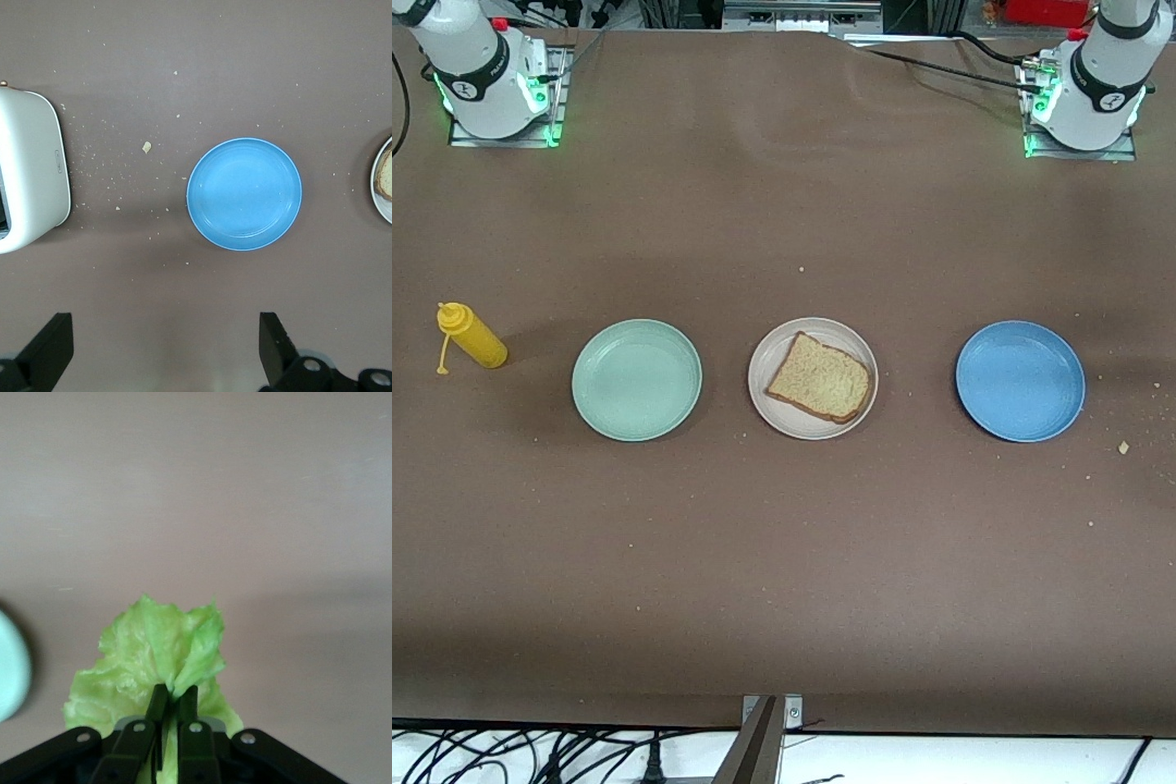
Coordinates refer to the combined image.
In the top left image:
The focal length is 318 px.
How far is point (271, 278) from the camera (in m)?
0.602
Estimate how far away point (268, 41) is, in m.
0.515
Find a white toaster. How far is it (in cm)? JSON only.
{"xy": [29, 168], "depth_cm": 41.7}
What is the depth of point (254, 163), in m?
0.551
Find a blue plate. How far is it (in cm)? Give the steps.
Pixel: (244, 193)
Edges: (186, 194), (302, 194)
Size in the image = 302 - 186 = 116 px
Physical size ≈ 20.1 cm
Distance = focal length × physical size / size in the image = 318 × 20.1 / 116 = 55.1 cm
